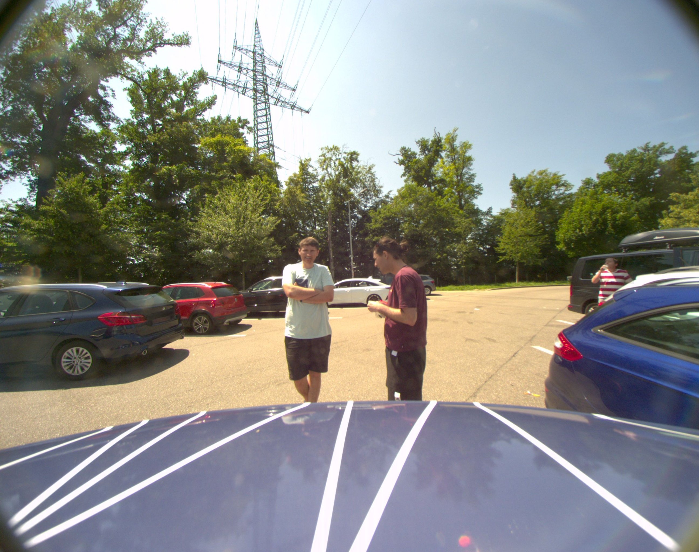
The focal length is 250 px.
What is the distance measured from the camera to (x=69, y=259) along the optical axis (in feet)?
37.9

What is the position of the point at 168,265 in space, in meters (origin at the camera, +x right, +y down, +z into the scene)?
(-14.30, -1.04, 19.23)

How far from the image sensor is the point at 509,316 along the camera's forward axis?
902 centimetres

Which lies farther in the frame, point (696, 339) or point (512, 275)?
point (512, 275)

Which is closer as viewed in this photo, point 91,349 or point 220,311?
point 91,349

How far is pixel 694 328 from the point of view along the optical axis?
4.05ft

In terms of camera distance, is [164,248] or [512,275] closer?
[164,248]

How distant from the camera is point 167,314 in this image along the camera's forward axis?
4.97 m

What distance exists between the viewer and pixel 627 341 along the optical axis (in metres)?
1.47

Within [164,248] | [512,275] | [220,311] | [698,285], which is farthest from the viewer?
[512,275]

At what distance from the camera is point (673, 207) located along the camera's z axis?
14.7 metres

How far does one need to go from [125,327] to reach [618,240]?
3476 centimetres

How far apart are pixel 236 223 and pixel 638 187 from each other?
67.9 m

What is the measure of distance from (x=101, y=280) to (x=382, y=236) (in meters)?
23.5

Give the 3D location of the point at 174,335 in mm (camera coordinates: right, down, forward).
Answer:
(-3668, 1175, 5101)

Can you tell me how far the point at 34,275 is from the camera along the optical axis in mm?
15234

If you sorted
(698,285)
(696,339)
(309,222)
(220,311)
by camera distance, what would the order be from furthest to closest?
(309,222) → (220,311) → (698,285) → (696,339)

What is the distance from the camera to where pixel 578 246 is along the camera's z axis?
25486 millimetres

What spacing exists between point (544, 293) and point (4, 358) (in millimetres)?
23248

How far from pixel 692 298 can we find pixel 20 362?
30.1 feet

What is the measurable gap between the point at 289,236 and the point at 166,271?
33.8 ft

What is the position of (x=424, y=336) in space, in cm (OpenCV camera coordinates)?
(55, 43, 183)

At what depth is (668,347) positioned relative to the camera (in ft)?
4.22
